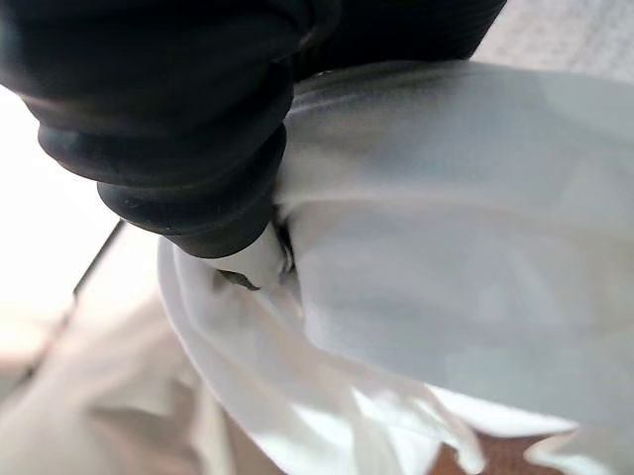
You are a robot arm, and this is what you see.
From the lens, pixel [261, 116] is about 64 millimetres away.
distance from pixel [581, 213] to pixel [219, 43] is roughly 94 millimetres
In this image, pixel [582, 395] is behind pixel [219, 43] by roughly 46 millimetres.
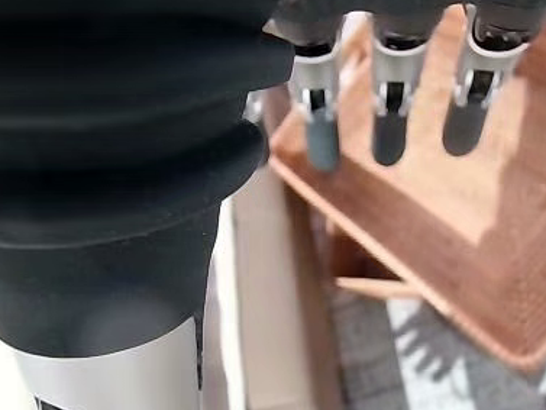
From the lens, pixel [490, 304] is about 434 millimetres away.
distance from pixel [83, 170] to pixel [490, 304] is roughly 461 millimetres
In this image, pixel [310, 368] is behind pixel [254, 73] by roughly 409 millimetres.
